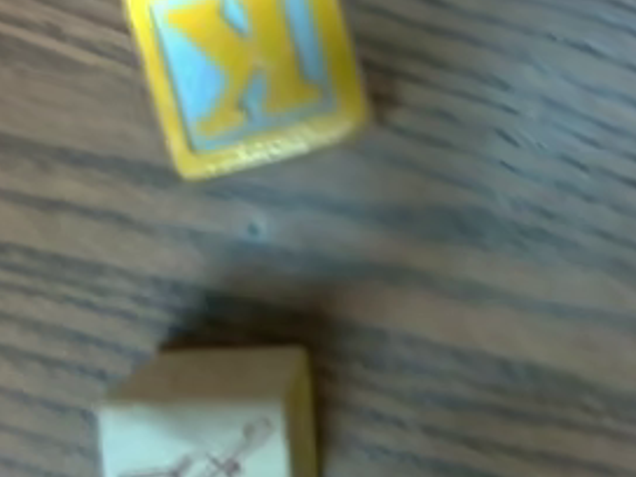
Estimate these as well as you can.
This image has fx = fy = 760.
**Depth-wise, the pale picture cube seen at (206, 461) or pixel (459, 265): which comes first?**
The pale picture cube seen at (206, 461).

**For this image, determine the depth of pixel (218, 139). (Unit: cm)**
11.0 centimeters.

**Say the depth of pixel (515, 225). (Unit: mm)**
137 millimeters.

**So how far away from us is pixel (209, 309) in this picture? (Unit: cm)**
14.5 centimeters.

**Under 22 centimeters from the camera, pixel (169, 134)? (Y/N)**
Y.

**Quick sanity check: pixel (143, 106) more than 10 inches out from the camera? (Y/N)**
N.

